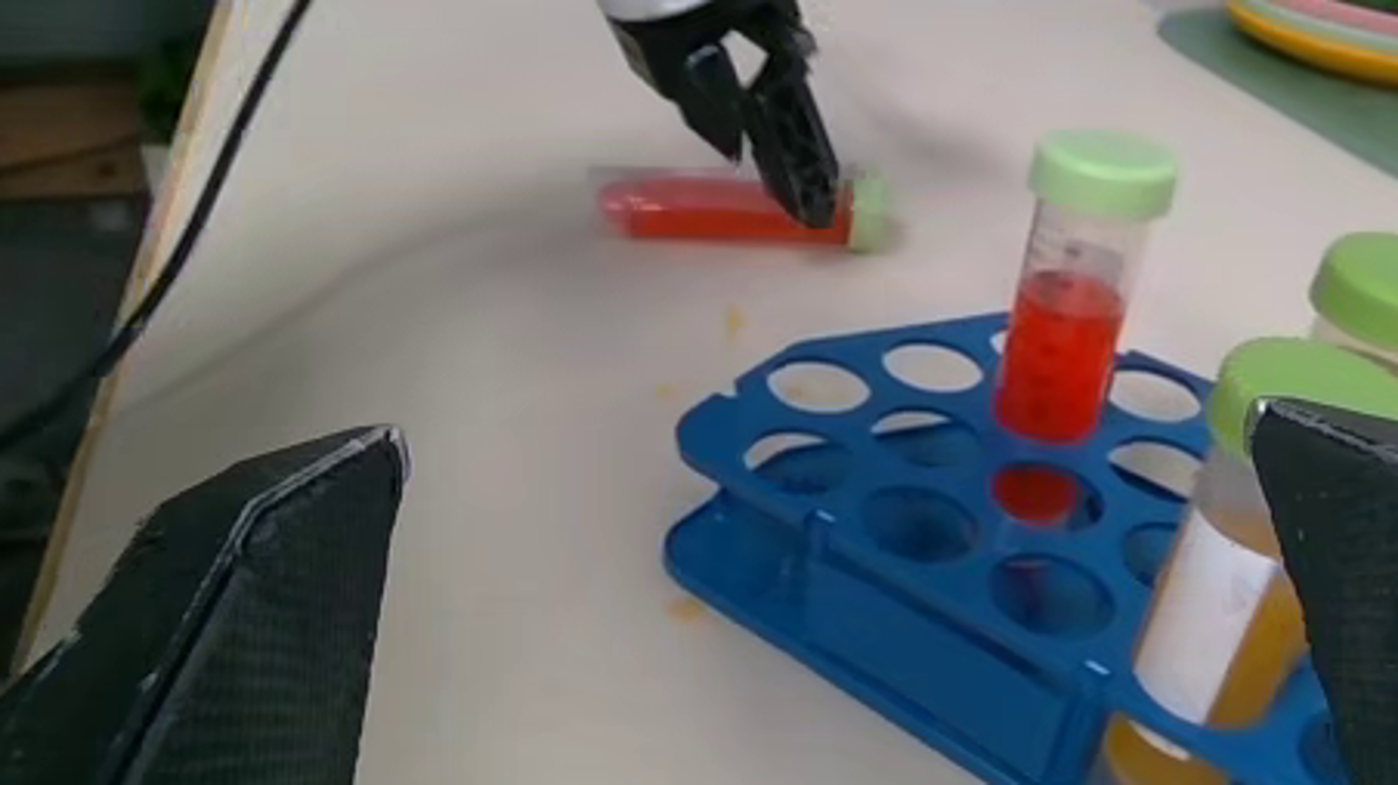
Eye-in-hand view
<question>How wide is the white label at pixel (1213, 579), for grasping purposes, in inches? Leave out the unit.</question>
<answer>0.6</answer>
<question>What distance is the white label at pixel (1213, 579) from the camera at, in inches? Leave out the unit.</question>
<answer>8.5</answer>
